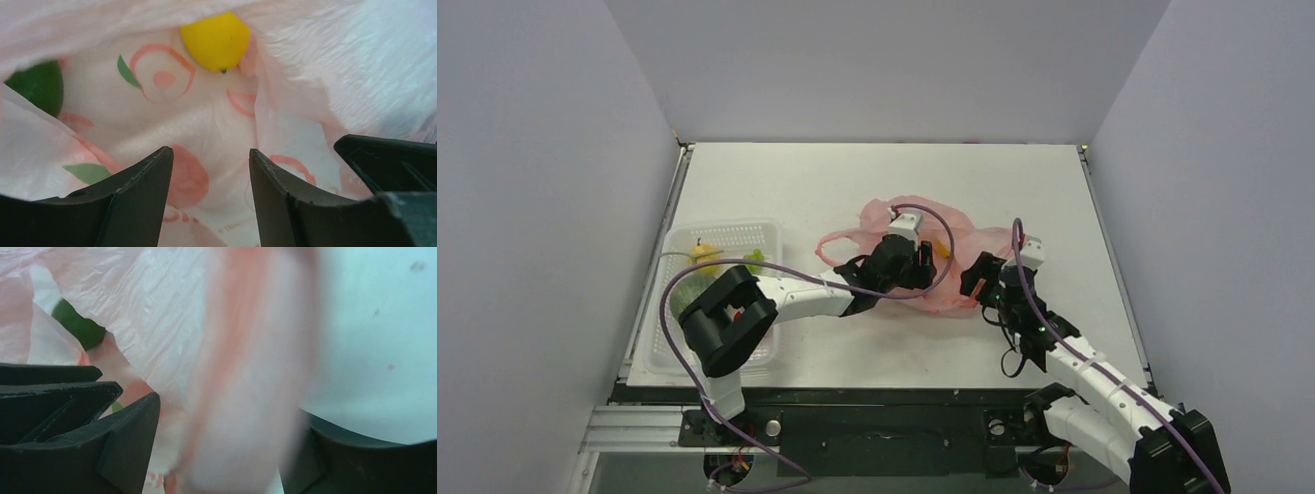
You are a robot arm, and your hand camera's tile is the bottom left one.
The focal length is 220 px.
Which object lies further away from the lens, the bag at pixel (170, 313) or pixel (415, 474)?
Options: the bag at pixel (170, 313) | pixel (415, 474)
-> the bag at pixel (170, 313)
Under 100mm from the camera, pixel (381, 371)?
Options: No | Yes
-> No
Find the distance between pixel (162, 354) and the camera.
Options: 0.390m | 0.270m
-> 0.270m
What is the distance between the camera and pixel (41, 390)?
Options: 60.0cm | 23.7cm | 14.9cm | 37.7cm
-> 14.9cm
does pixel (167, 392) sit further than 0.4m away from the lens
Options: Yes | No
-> No
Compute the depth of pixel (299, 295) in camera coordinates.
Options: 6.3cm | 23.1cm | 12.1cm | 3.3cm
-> 23.1cm
